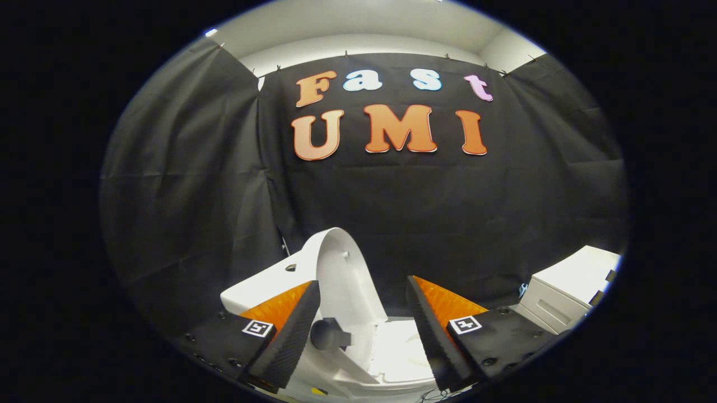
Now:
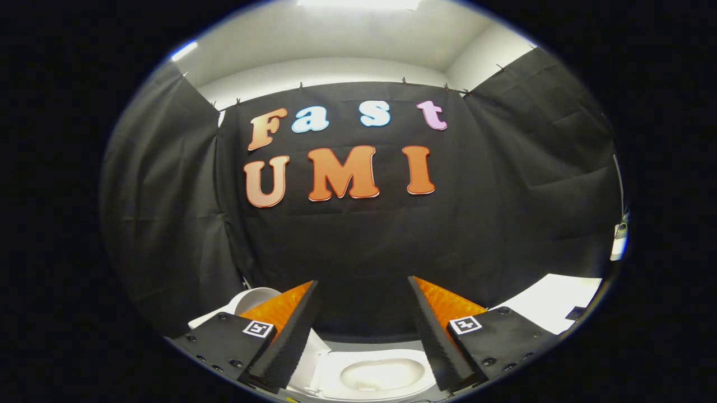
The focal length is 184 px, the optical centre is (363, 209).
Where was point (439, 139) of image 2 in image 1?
[487, 109]
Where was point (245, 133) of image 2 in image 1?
[290, 93]
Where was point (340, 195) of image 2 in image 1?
[399, 147]
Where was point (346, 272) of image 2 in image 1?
[399, 229]
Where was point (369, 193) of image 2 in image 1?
[427, 148]
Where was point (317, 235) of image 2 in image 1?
[373, 188]
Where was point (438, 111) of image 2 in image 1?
[483, 85]
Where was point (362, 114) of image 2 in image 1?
[414, 79]
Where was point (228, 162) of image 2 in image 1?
[272, 120]
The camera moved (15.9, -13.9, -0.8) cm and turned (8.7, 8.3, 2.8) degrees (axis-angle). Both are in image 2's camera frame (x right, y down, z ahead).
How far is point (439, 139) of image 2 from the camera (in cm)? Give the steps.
In image 1: (487, 109)
Lens distortion: too large to triangulate
Depth by eye ≈ 106.6 cm
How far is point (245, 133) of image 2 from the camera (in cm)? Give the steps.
In image 1: (290, 93)
Lens distortion: too large to triangulate
Depth by eye ≈ 103.1 cm
